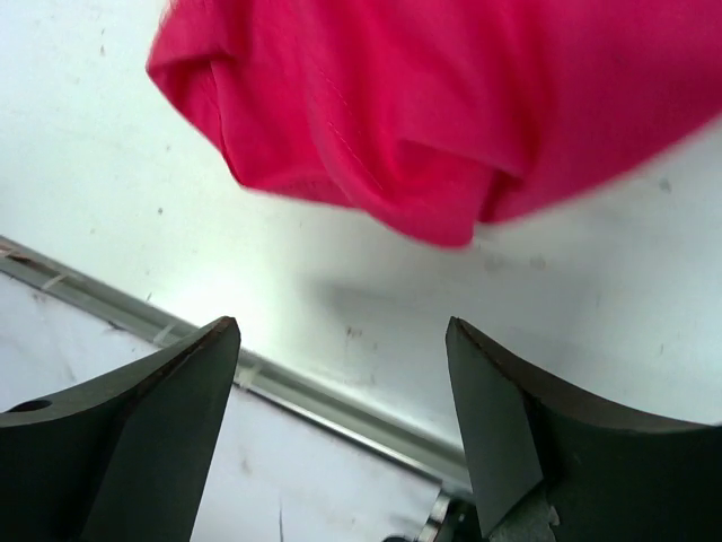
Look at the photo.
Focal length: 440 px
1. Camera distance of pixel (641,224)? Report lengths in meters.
0.130 m
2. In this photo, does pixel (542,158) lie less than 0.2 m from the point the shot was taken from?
yes
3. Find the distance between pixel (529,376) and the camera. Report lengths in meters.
0.094 m
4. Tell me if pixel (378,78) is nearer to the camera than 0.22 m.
yes
